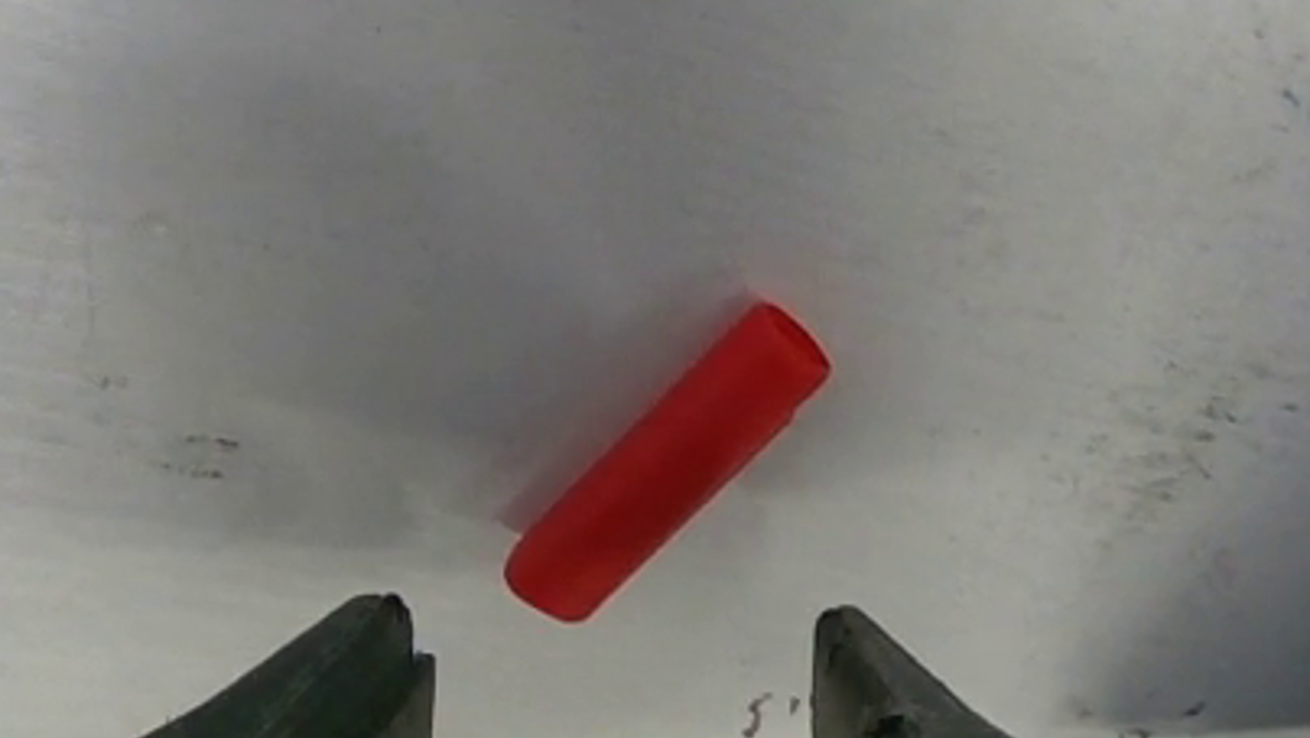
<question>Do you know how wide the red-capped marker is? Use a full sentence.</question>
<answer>To fit around the red-capped marker, the fingers should spread 1.2 cm.</answer>
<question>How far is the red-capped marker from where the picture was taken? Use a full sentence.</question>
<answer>The red-capped marker is at a depth of 15.0 cm.</answer>
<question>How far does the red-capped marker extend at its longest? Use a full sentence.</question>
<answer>Along its longest axis, the red-capped marker measures 4.4 cm.</answer>
